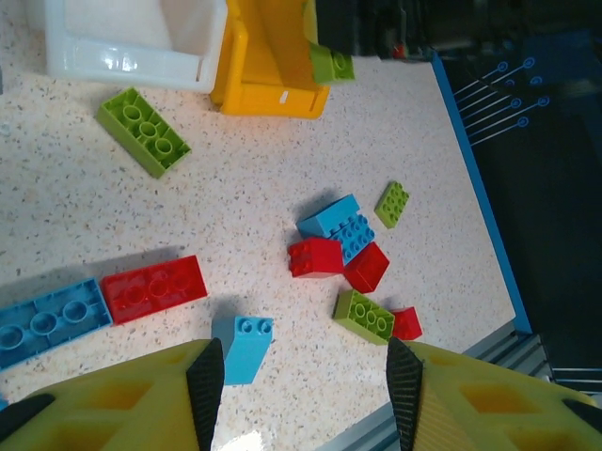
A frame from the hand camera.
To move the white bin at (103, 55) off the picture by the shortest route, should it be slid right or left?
left
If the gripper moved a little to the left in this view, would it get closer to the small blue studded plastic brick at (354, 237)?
no
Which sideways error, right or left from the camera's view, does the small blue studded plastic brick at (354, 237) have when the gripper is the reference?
right
